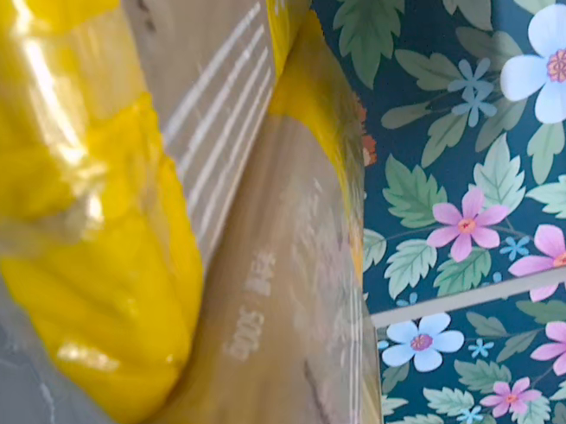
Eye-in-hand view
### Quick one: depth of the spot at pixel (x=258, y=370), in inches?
Maybe 3.6in.

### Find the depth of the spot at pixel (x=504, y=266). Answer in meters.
About 0.540m.

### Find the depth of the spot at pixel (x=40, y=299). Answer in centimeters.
The depth is 7.8cm.

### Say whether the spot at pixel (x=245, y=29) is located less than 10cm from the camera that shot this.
No.

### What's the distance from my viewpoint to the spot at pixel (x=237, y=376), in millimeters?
Maybe 90mm.

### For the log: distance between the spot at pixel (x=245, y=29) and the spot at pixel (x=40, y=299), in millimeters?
Around 93mm, point to point.

